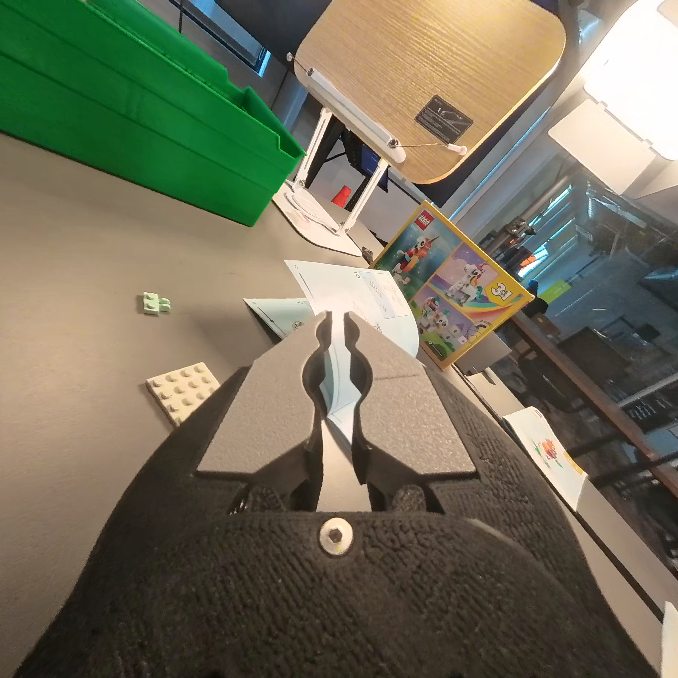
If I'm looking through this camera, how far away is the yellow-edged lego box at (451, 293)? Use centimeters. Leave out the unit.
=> 38.0
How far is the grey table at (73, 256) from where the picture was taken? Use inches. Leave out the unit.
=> 6.7
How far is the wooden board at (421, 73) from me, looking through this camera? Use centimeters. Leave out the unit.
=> 39.2
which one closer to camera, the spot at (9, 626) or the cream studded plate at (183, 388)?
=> spot at (9, 626)
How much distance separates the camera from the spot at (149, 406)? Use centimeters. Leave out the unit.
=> 14.1
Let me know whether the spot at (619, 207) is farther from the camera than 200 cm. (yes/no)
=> yes
